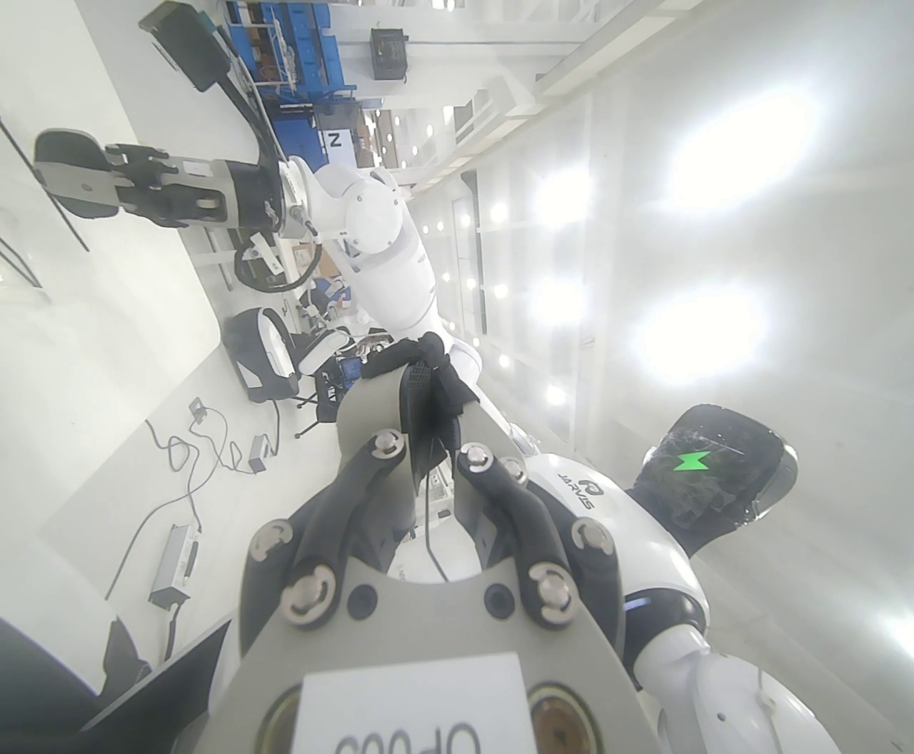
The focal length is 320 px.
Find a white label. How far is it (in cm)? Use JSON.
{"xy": [412, 704], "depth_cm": 4.7}
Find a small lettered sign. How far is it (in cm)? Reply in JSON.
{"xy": [337, 138], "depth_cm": 547.8}
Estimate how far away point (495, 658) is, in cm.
5.2
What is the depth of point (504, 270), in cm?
617.1
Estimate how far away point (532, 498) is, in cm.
8.0
